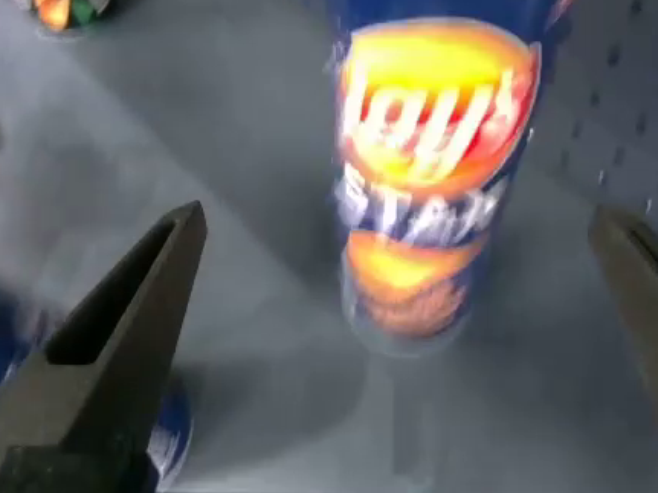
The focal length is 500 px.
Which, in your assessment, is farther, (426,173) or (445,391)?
(445,391)

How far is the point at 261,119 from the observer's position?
327 millimetres

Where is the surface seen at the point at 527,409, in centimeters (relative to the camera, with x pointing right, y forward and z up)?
(8.9, 22.0, -7.3)

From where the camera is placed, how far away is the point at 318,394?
235 mm

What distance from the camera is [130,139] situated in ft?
1.080

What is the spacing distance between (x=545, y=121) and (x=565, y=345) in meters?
0.120

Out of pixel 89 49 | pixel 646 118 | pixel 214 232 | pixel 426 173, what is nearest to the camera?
pixel 426 173

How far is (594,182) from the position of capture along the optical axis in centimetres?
26.4

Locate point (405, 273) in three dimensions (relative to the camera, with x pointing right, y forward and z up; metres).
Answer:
(0.026, 0.172, -0.010)

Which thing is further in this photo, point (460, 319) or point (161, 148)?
point (161, 148)

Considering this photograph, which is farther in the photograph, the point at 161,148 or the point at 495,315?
the point at 161,148

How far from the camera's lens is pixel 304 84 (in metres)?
0.339

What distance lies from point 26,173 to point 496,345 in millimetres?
299

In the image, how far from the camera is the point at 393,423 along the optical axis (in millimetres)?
224

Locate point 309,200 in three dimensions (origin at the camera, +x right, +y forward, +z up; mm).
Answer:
(-11, 291, 26)

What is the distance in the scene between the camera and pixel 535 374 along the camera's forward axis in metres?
0.228

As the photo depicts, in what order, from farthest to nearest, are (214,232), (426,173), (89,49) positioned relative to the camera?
(89,49) > (214,232) > (426,173)

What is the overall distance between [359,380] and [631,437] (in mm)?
120

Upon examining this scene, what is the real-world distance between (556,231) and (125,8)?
363mm

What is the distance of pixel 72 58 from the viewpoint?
378mm

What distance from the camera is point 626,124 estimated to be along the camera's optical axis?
230 mm

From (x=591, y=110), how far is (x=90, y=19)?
35.5 centimetres

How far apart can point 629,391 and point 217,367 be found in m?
0.191
